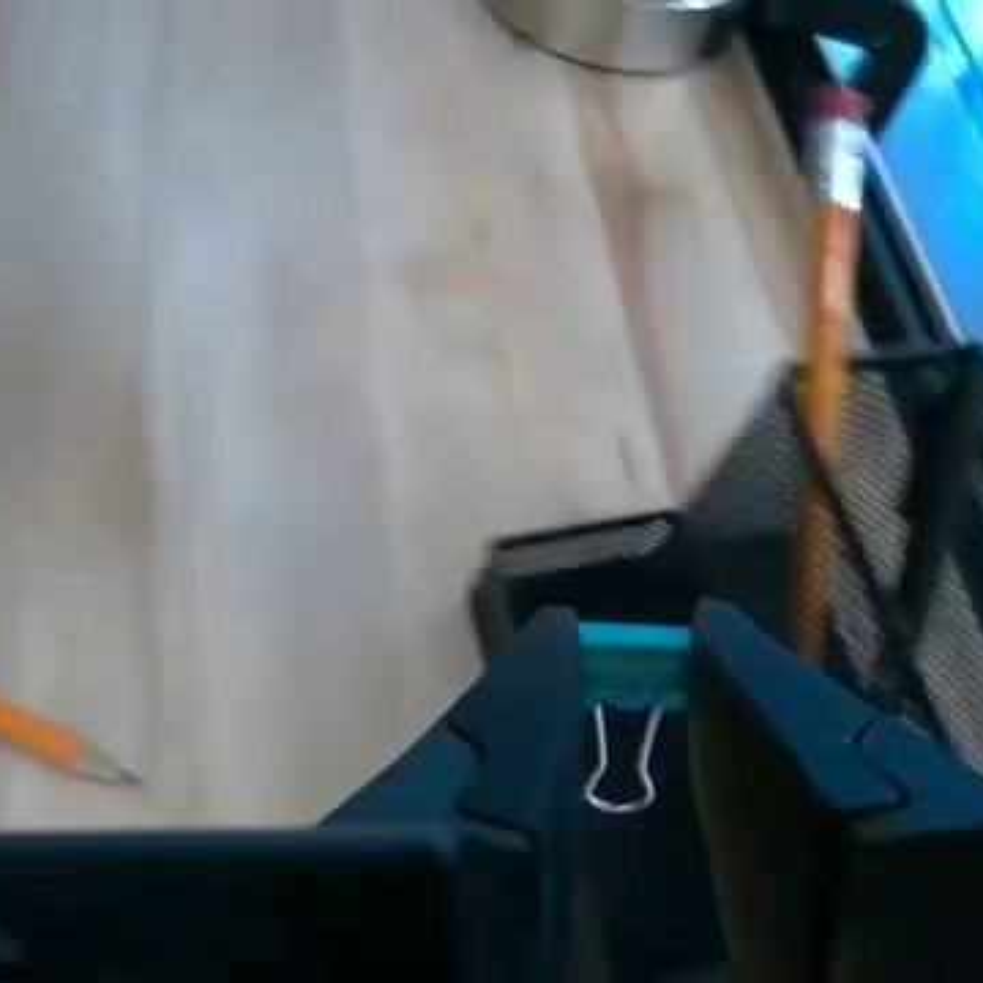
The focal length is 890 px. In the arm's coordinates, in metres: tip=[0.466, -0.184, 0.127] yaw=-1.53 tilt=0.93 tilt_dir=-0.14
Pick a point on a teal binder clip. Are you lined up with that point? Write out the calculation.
Teal binder clip: at (634, 648)
Where the gripper would land if lowered vertically: (639, 646)
Gap right in the image ≈ -0.003 m
Gap up in the image ≈ -0.004 m
Image right, in the arm's axes = (cos(yaw), sin(yaw)) = (cos(-1.53), sin(-1.53)) = (0.041, -0.999)
Image up, in the arm's axes = (-sin(yaw), cos(yaw)) = (0.999, 0.041)
Move = gap right × image right + gap up × image up = -0.003 × (0.041, -0.999) + (-0.004) × (0.999, 0.041) = (-0.004, 0.003) m
New position = tip + move = (0.466, -0.184) + (-0.004, 0.003) = (0.462, -0.181) m
Distance to move = √((-0.004)² + 0.003²) = 0.005 m
Lined up (within 0.02 m)? 0.005 < 0.02, so yes
